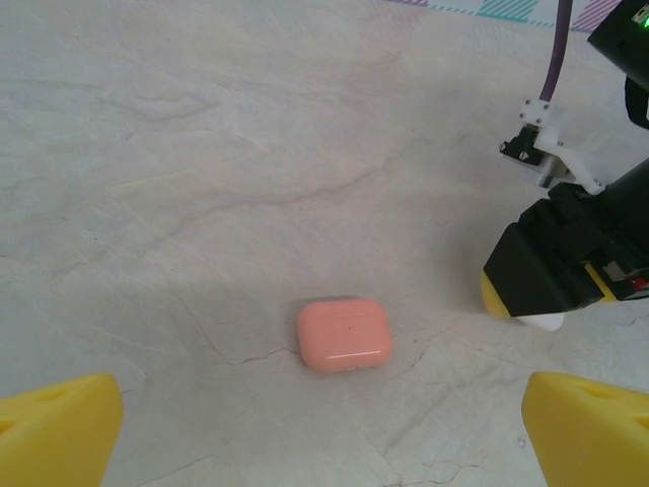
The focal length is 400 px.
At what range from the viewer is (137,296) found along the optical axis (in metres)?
0.25

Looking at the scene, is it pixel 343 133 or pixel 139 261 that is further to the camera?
pixel 343 133

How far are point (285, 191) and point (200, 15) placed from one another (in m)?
0.25

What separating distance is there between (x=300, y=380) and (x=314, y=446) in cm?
3.8

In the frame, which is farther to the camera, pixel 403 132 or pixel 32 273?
pixel 403 132

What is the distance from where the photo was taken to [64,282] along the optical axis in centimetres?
24.7

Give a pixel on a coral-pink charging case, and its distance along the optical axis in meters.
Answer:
(345, 335), 0.247 meters

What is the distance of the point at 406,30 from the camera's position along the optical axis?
19.85 inches

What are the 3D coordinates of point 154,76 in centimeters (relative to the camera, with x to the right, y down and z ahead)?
(-15.1, -15.5, 36.4)

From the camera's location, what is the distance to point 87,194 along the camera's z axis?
0.28 m

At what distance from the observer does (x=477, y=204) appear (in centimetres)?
36.1

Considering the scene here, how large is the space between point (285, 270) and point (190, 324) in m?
0.07

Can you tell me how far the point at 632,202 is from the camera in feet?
0.69

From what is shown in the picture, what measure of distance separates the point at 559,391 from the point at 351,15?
1.715 ft

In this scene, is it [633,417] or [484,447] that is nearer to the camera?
[633,417]

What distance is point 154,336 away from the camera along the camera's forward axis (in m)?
0.24

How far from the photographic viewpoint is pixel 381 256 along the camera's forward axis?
309mm

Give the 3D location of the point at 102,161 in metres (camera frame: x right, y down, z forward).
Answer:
(-0.165, -0.063, 0.302)
